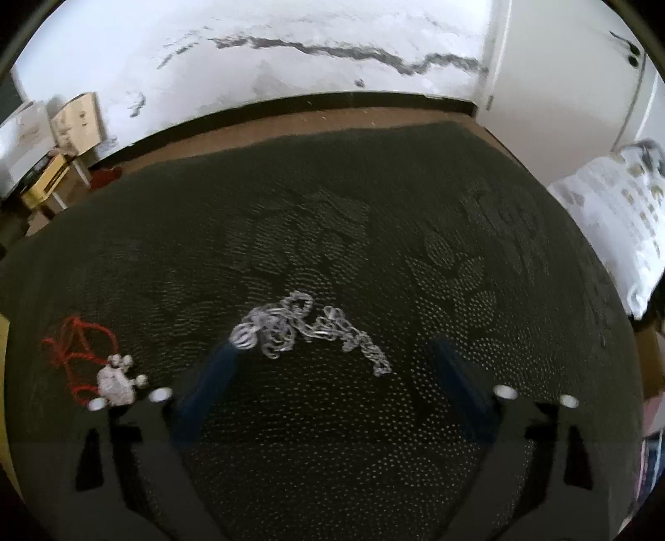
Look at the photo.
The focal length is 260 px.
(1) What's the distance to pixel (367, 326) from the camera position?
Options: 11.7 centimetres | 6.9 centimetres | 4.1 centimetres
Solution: 11.7 centimetres
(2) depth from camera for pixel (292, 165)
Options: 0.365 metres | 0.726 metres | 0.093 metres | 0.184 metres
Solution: 0.184 metres
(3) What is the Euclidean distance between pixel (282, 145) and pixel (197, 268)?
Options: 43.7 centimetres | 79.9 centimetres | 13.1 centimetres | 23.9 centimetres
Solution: 13.1 centimetres
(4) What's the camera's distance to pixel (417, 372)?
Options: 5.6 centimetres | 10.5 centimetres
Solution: 10.5 centimetres
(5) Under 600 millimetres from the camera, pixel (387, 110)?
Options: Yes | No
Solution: No
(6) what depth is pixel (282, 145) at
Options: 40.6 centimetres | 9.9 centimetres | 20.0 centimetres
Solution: 20.0 centimetres
